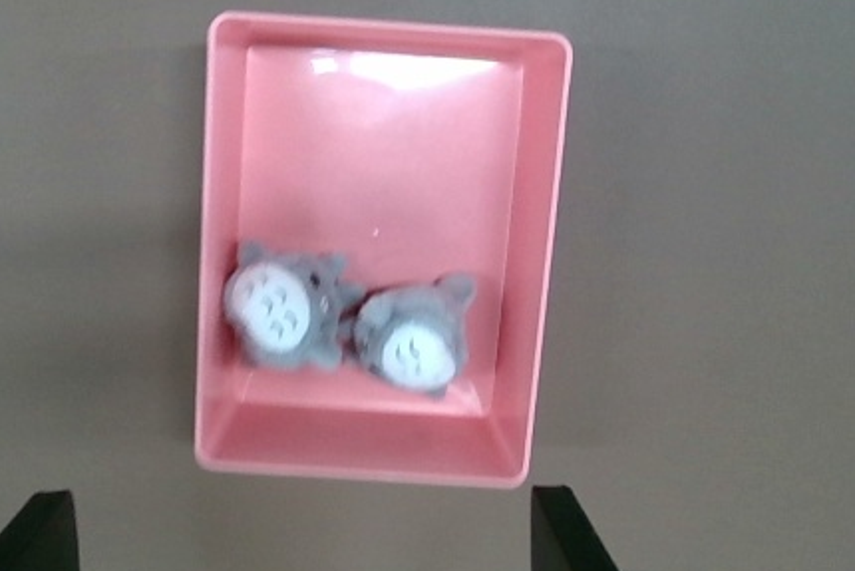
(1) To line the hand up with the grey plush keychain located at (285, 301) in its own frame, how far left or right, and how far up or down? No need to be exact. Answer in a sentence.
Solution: The sideways and vertical offset from the gripper's axis to the grey plush keychain located at (285, 301) is 36 mm left and 46 mm down.
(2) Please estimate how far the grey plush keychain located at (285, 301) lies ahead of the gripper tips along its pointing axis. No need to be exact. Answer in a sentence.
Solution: The grey plush keychain located at (285, 301) lies ahead of the gripper tips, along the gripper axis, by 399 mm.
